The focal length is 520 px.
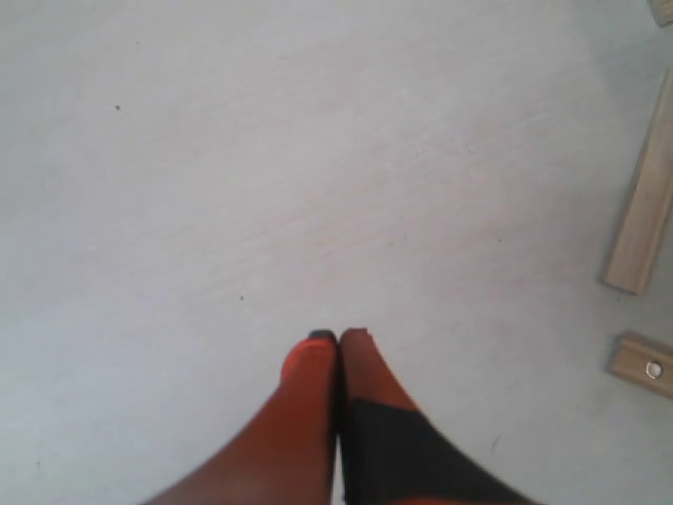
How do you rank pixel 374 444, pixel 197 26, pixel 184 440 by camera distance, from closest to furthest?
pixel 374 444 < pixel 184 440 < pixel 197 26

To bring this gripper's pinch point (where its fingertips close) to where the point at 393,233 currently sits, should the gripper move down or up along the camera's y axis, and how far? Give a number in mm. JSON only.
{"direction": "up", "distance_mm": 30}

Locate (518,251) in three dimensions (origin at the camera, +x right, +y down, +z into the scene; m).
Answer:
(0.088, 0.011, 0.249)

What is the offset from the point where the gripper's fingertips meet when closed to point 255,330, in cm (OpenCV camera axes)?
(-3.9, 1.6, 12.4)

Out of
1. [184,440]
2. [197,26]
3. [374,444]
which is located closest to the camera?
[374,444]

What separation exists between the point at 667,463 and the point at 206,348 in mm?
220

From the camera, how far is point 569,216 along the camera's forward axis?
0.826 ft

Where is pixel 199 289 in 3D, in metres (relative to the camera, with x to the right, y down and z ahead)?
(-0.064, 0.029, 0.245)

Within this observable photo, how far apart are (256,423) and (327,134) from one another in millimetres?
192

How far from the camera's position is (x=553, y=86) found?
0.849 feet

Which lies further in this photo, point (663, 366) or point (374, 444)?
point (663, 366)

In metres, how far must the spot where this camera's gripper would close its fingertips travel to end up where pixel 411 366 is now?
0.132

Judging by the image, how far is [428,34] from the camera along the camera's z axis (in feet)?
0.856

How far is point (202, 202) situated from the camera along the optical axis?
250mm

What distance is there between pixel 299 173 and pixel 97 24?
124 mm

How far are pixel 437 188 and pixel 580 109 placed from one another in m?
0.081

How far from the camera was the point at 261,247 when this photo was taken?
0.248 metres

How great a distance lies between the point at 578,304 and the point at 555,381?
38mm

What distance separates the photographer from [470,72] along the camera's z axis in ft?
0.849

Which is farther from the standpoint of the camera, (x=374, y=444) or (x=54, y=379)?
(x=54, y=379)

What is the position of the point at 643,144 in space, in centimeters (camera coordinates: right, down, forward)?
(15.1, -4.1, 25.6)

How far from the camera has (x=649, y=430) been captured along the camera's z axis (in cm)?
24.2

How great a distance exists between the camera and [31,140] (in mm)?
252

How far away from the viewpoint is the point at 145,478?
0.236 meters

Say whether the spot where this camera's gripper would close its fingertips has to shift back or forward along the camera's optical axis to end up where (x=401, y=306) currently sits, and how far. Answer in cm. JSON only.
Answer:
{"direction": "forward", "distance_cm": 12.6}

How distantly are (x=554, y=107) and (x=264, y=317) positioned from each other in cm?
17.5
